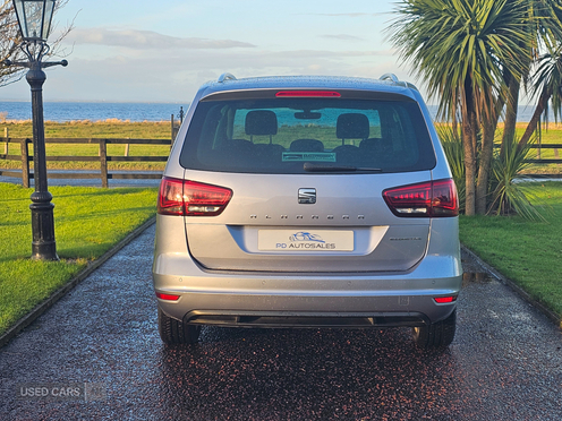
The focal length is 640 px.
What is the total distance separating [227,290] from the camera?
12.4 feet

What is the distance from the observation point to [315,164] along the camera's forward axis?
3807 millimetres

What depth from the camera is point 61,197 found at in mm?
14390

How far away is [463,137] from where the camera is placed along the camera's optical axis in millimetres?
10837

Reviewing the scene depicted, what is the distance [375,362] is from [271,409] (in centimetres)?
103

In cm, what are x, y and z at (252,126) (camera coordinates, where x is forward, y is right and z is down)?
(422, -19, -56)

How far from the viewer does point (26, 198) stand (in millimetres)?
14175

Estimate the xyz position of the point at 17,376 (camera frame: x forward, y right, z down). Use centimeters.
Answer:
(408, -166, 105)

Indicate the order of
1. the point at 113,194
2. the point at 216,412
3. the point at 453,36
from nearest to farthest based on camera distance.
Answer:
1. the point at 216,412
2. the point at 453,36
3. the point at 113,194

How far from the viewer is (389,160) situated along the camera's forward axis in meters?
3.86

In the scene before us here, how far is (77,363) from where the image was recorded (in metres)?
4.29

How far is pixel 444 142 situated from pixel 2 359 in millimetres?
9133

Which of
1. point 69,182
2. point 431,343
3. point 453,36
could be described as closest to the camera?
point 431,343

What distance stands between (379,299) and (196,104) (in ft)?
5.41

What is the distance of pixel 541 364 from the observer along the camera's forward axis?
4.27 meters

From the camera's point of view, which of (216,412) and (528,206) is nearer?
(216,412)

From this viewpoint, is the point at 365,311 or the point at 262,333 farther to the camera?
the point at 262,333

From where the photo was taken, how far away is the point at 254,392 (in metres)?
3.82

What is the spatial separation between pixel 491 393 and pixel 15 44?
12623mm

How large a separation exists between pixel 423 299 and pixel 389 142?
0.99m

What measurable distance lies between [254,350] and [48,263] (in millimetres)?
3587

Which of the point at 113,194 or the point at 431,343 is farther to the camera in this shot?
the point at 113,194

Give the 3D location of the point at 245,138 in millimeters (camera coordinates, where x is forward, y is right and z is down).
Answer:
(4083, -228, -460)
